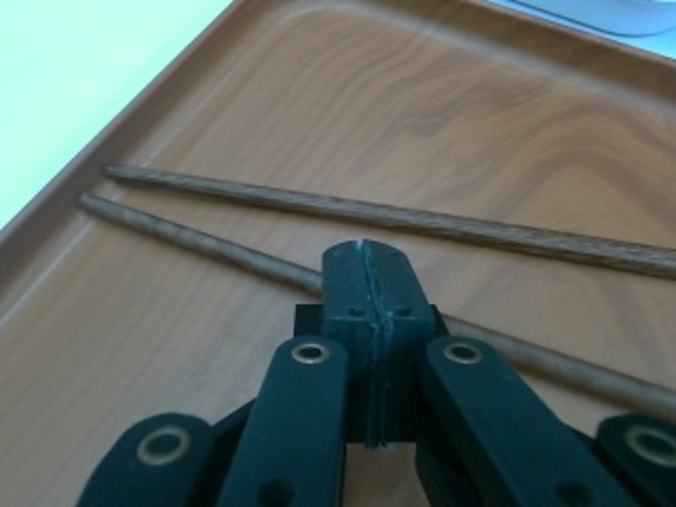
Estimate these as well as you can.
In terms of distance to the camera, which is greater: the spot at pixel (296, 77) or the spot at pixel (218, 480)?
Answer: Out of the spot at pixel (296, 77) and the spot at pixel (218, 480), the one further from the camera is the spot at pixel (296, 77).
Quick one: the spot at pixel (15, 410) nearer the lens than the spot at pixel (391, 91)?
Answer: yes
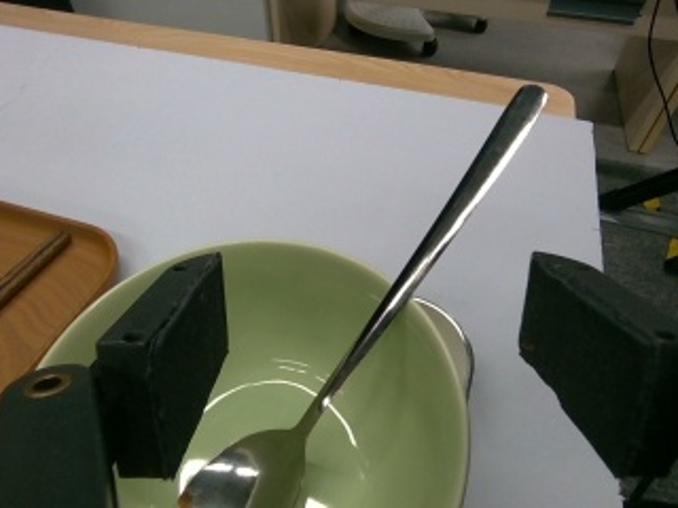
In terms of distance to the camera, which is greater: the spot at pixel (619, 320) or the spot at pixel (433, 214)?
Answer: Out of the spot at pixel (619, 320) and the spot at pixel (433, 214), the one further from the camera is the spot at pixel (433, 214).
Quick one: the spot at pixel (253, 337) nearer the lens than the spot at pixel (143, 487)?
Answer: no
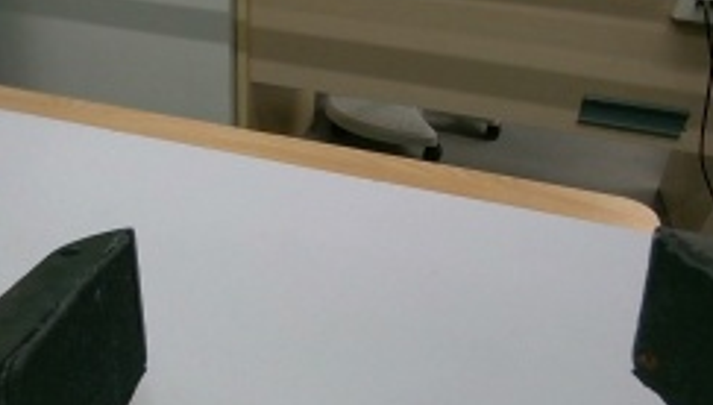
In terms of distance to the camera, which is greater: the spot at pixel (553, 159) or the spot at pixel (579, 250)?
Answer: Out of the spot at pixel (553, 159) and the spot at pixel (579, 250), the one further from the camera is the spot at pixel (553, 159).
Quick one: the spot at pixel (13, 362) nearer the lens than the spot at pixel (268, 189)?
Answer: yes
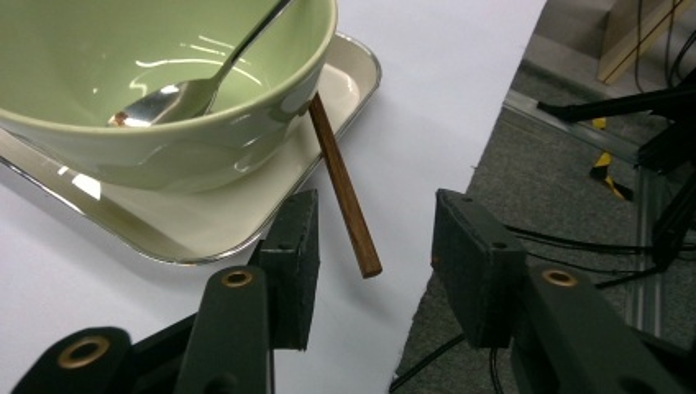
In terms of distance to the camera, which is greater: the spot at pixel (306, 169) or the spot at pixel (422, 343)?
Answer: Out of the spot at pixel (306, 169) and the spot at pixel (422, 343), the one further from the camera is the spot at pixel (422, 343).
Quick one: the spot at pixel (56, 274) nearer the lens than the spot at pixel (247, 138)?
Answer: no
